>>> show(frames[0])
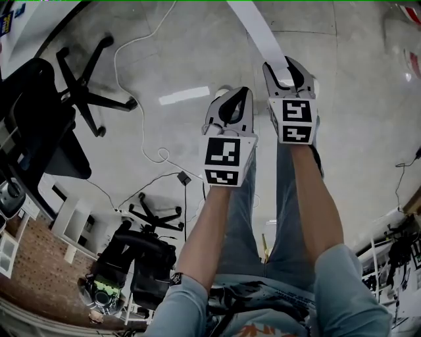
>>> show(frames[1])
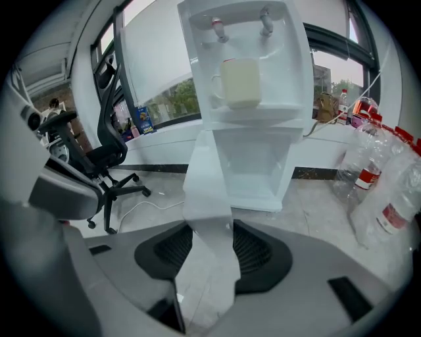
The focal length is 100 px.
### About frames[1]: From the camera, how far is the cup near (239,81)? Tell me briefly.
Roughly 145 mm.

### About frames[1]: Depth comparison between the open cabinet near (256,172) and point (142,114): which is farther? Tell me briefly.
That's point (142,114).

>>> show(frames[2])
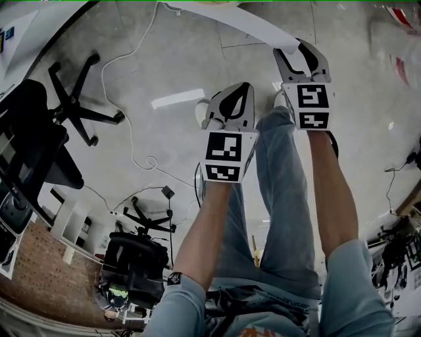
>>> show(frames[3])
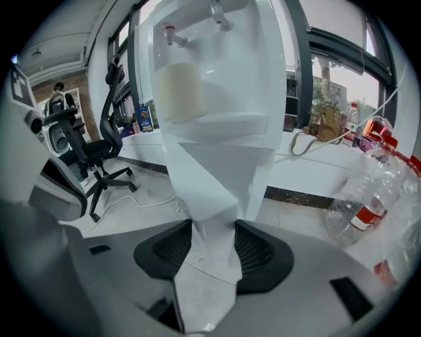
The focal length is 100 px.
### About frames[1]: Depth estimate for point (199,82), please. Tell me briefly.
The depth is 208 mm.

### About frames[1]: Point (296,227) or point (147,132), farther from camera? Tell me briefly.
Point (147,132) is deeper.

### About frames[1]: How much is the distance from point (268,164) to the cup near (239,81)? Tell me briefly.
404 mm

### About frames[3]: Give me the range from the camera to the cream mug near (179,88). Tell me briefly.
Maybe 122 mm.

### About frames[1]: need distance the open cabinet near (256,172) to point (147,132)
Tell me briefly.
Roughly 1104 mm in a straight line.

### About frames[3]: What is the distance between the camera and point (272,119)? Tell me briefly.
135 mm.

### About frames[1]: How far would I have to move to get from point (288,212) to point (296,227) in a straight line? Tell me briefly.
Estimated: 83 mm.

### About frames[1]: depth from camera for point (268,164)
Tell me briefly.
Its depth is about 451 mm.

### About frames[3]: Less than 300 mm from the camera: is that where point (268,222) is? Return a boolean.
False

